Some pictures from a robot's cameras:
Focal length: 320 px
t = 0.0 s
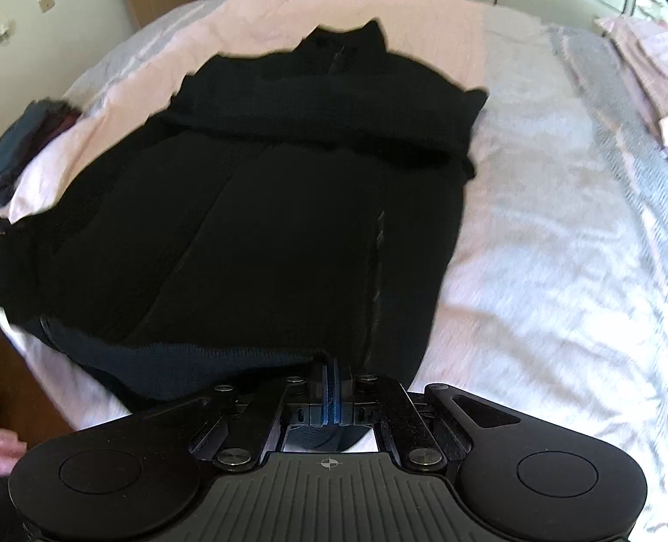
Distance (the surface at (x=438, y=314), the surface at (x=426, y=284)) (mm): 25
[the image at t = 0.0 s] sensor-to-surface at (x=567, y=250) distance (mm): 256
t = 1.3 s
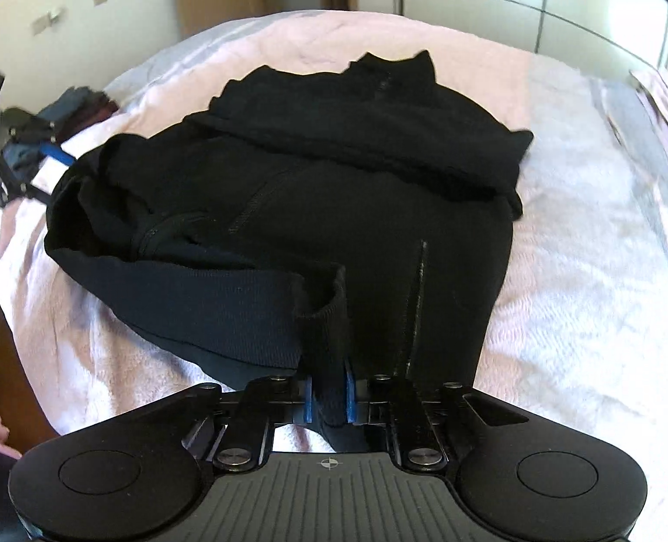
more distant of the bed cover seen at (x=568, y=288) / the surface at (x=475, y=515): bed cover seen at (x=568, y=288)
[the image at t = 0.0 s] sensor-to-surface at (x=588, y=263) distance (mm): 247
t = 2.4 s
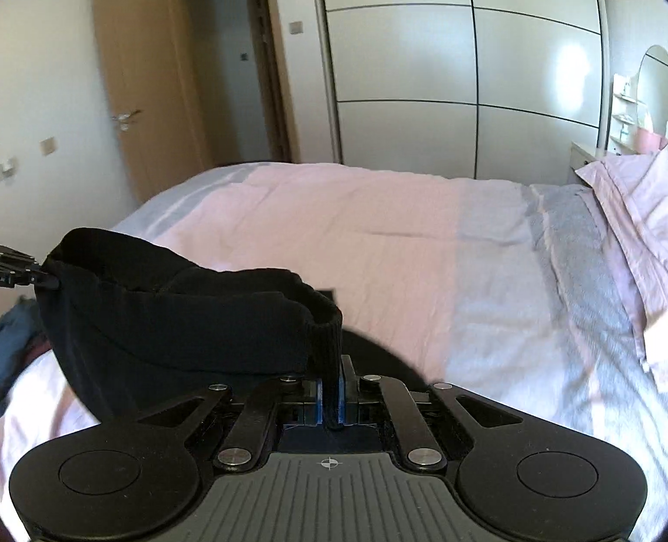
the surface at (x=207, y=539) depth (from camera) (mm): 33
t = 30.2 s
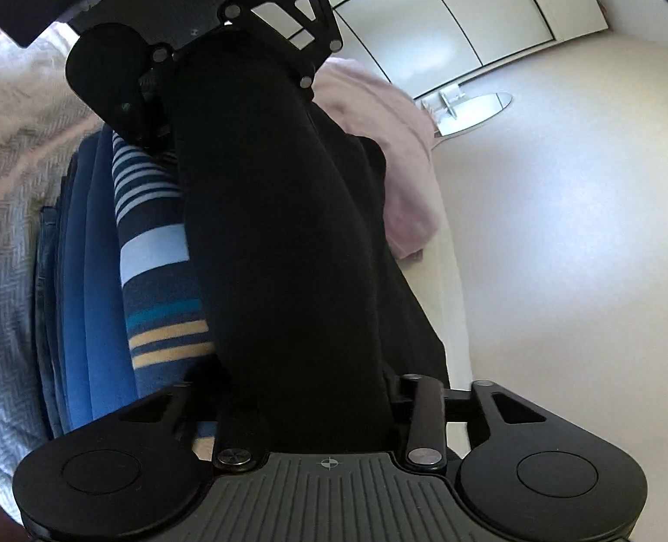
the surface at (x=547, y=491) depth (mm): 40
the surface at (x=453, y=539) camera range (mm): 36
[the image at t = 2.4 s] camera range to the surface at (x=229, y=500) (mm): 43
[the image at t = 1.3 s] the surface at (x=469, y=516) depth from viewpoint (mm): 40
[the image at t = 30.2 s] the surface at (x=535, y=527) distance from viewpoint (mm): 33
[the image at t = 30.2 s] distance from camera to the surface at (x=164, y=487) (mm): 44
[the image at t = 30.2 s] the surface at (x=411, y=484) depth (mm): 49
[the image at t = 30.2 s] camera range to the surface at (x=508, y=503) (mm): 40
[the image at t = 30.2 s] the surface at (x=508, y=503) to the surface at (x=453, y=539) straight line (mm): 13
